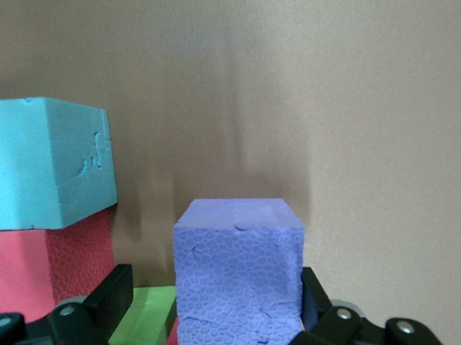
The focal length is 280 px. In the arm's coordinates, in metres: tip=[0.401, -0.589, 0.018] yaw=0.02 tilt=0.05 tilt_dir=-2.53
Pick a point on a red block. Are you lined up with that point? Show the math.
Red block: at (68, 262)
Where the gripper would land: (215, 280)
Offset right in the image ≈ -0.075 m
Offset up in the image ≈ 0.019 m
Image right, in the arm's axes = (cos(yaw), sin(yaw)) = (cos(0.02), sin(0.02)) = (1.000, 0.020)
Image up, in the arm's axes = (-sin(yaw), cos(yaw)) = (-0.020, 1.000)
Move = offset right × image right + offset up × image up = -0.075 × (1.000, 0.020) + 0.019 × (-0.020, 1.000) = (-0.075, 0.017) m
Target = tip + move = (0.401, -0.589) + (-0.075, 0.017) = (0.326, -0.572) m
Distance to move = √((-0.075)² + 0.017²) = 0.077 m
Lined up (within 0.02 m)? 0.077 ≥ 0.02, so no
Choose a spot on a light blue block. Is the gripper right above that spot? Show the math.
Light blue block: at (51, 162)
Where the gripper would land: (215, 280)
Offset right in the image ≈ -0.069 m
Offset up in the image ≈ 0.073 m
Image right, in the arm's axes = (cos(yaw), sin(yaw)) = (cos(0.02), sin(0.02)) = (1.000, 0.020)
Image up, in the arm's axes = (-sin(yaw), cos(yaw)) = (-0.020, 1.000)
Move = offset right × image right + offset up × image up = -0.069 × (1.000, 0.020) + 0.073 × (-0.020, 1.000) = (-0.070, 0.072) m
Target = tip + move = (0.401, -0.589) + (-0.070, 0.072) = (0.331, -0.517) m
Distance to move = √((-0.070)² + 0.072²) = 0.100 m
Lined up (within 0.02 m)? 0.100 ≥ 0.02, so no
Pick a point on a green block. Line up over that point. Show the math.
Green block: at (148, 310)
Where the gripper would land: (215, 280)
Offset right in the image ≈ -0.040 m
Offset up in the image ≈ -0.018 m
Image right, in the arm's axes = (cos(yaw), sin(yaw)) = (cos(0.02), sin(0.02)) = (1.000, 0.020)
Image up, in the arm's axes = (-sin(yaw), cos(yaw)) = (-0.020, 1.000)
Move = offset right × image right + offset up × image up = -0.040 × (1.000, 0.020) + (-0.018) × (-0.020, 1.000) = (-0.040, -0.019) m
Target = tip + move = (0.401, -0.589) + (-0.040, -0.019) = (0.361, -0.608) m
Distance to move = √((-0.040)² + (-0.019)²) = 0.044 m
Already lined up (within 0.02 m)? 0.044 ≥ 0.02, so no
